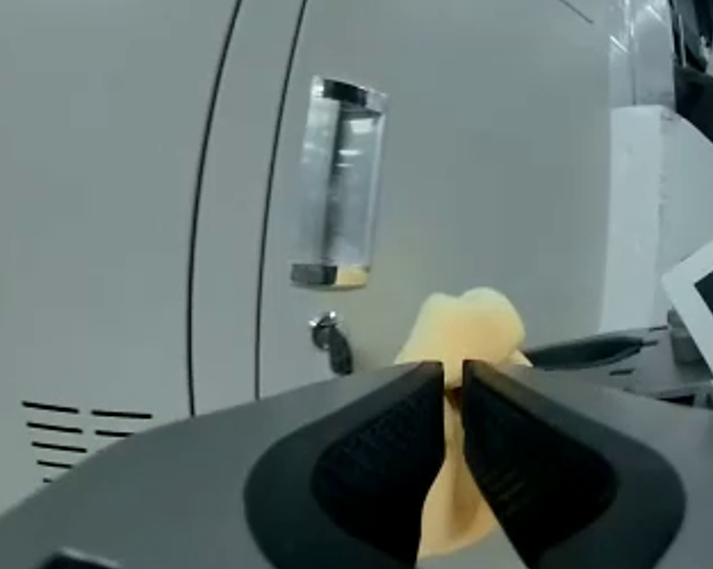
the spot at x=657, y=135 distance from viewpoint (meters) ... 0.203
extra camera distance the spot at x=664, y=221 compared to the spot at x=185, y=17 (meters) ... 0.089
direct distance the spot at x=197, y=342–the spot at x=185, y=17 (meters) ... 0.151
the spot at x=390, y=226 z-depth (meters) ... 0.189
